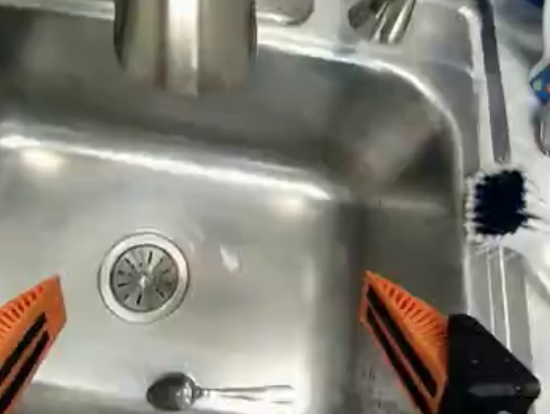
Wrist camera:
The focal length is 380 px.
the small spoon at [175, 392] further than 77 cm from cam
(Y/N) N.
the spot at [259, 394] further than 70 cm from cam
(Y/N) N.
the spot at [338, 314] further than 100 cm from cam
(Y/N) N.
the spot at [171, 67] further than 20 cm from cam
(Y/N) N.
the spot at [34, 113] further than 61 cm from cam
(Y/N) N.
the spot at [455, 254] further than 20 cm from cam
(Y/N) Y.
